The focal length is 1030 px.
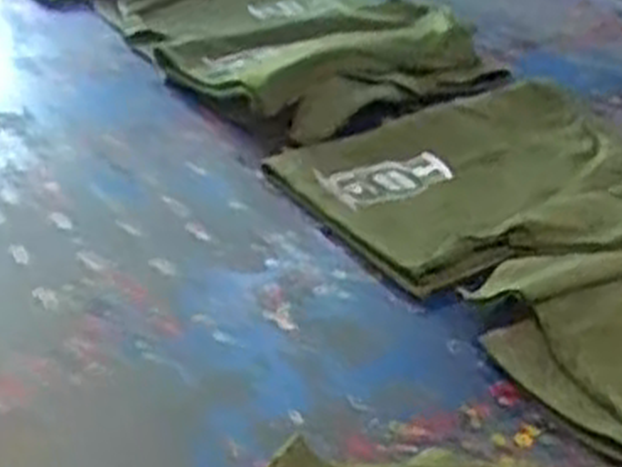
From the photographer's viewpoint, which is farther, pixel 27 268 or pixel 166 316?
pixel 27 268

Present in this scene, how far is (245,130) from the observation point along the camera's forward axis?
1.053 meters

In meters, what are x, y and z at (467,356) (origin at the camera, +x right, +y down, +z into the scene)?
(0.113, 0.089, 0.754)

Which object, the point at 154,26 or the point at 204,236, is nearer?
the point at 204,236

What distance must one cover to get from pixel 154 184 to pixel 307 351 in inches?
12.28

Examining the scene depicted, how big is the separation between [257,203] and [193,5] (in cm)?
47.8

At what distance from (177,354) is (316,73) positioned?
397 mm

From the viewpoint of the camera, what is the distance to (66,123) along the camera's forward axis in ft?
3.614

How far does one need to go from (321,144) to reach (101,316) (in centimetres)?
30.1

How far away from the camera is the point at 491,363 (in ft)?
2.449

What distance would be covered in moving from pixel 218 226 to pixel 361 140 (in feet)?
0.600

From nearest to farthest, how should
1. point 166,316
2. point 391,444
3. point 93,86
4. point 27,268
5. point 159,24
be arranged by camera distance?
point 391,444 < point 166,316 < point 27,268 < point 93,86 < point 159,24

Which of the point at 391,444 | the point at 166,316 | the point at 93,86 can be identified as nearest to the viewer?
the point at 391,444

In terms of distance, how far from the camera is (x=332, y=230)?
896mm

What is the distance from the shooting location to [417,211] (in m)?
0.925

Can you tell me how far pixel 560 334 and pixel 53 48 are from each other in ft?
2.382

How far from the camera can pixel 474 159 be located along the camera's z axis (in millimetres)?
1011

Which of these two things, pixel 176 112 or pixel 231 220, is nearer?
pixel 231 220

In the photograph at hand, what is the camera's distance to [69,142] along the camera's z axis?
108.3 cm

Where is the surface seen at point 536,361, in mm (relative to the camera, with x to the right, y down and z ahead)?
(159, 90, 734)

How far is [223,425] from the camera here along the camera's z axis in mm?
685

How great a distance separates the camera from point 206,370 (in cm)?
74.1

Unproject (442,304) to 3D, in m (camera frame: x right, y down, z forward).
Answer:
(0.102, 0.055, 0.812)
